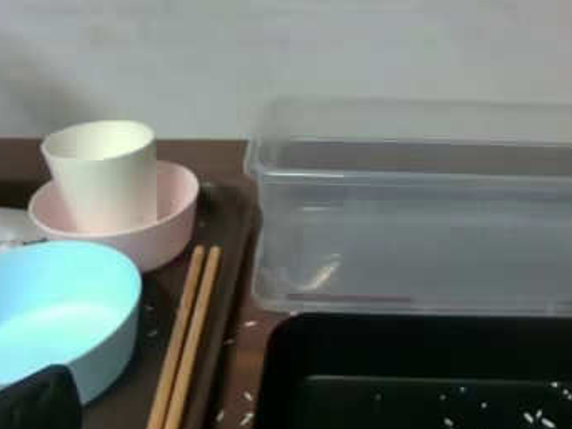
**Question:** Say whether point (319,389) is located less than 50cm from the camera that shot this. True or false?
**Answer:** true

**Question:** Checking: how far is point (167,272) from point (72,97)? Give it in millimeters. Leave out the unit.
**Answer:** 313

